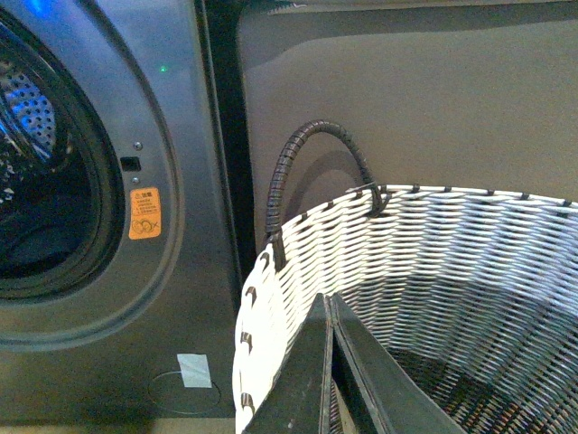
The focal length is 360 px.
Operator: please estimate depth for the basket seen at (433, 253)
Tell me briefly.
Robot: 42.0 centimetres, roughly.
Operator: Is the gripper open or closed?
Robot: It looks closed.
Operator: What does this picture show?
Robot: A black and white woven basket with a dark handle stands in front of grey front-loading laundry machines, with a dark pointed gripper in the foreground.
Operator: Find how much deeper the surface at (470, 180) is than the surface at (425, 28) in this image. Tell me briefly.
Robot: 6.7 centimetres farther.
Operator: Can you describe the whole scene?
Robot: A large woven basket in white and black, with a dark wrapped handle, takes up the right side of the view. Behind it are grey laundry machines, and the one on the left has a round door opening with an orange sticker on its rim. A dark pointed gripper reaches up from the bottom of the view.
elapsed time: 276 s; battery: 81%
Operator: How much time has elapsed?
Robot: 276 s
